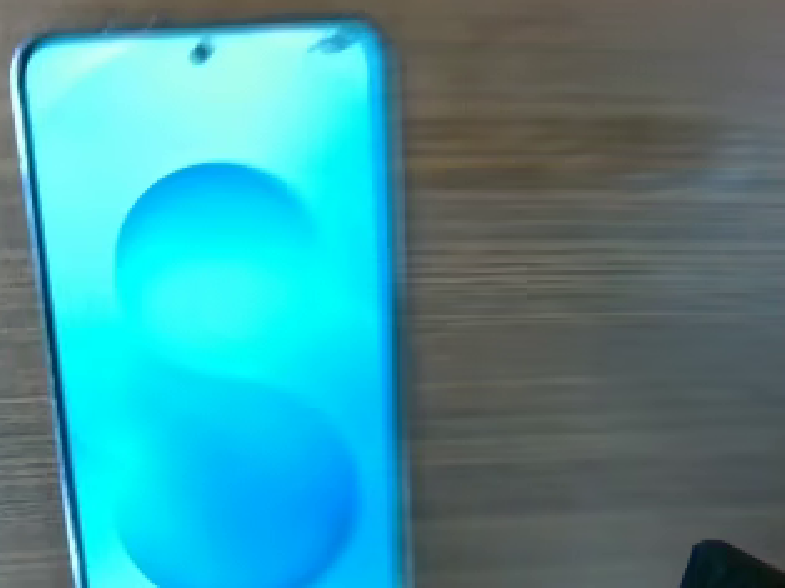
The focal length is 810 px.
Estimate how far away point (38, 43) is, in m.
0.156
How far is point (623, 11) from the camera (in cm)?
16.8
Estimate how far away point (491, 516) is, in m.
0.186
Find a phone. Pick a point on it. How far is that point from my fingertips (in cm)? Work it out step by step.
Where the fingertips would meet: at (281, 586), depth ~ 9.5 cm
Phone: at (206, 133), depth ~ 16.1 cm
Forward = object depth - fingertip depth = 16.1 - 9.5 = 6.6 cm
Right of the fingertips ~ -1.6 cm
Down from the fingertips ~ -6.6 cm
Total distance = sqrt(forward**2 + right**2 + down**2) = sqrt(6.6**2 + (-1.6)**2 + (-6.6)**2) = 9.5 cm
